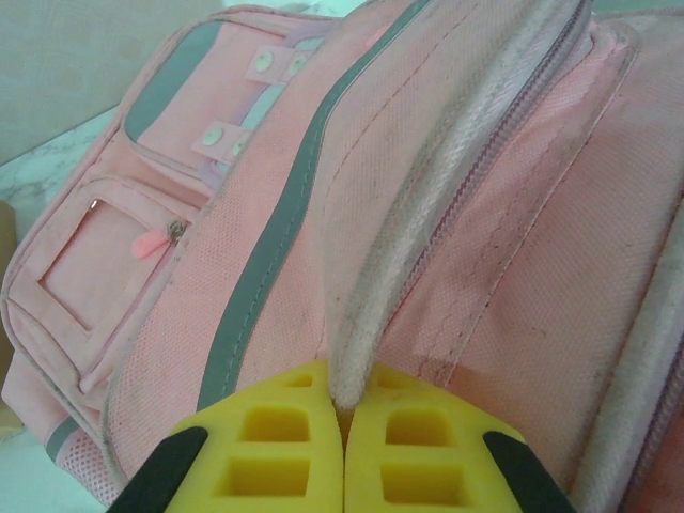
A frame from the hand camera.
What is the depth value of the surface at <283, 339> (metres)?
Roughly 0.107 metres.
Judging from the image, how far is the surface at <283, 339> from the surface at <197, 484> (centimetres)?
It's about 5.6 centimetres.
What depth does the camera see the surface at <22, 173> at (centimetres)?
41.1 centimetres from the camera.
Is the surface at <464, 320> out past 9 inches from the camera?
No.
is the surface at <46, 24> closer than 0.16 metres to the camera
No.
